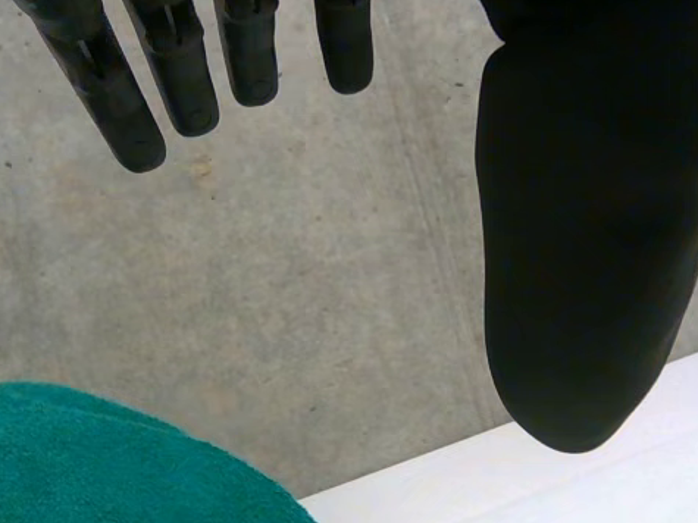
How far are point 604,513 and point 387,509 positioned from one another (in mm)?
220

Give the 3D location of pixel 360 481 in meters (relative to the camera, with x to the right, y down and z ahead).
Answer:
(0.014, 0.267, 0.692)

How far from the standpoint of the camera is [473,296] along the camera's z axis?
0.722 m

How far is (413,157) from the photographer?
70.2 cm

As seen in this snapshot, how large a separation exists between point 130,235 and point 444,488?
44.4 cm

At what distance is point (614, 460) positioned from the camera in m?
0.563

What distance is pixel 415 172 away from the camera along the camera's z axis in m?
0.702

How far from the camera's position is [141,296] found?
2.153ft

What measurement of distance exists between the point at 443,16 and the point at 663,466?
0.548m

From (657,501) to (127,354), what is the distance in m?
0.553

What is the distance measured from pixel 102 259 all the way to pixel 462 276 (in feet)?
1.391

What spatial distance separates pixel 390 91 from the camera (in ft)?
2.278

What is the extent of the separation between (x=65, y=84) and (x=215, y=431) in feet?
1.394

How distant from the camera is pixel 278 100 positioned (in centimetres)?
67.3

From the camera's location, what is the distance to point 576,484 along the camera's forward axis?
1.778ft

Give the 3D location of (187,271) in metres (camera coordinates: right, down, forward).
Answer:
(-0.185, 0.011, 0.663)

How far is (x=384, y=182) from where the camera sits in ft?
2.286

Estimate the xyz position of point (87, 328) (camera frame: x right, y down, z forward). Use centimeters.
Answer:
(-29.4, 7.6, 64.8)
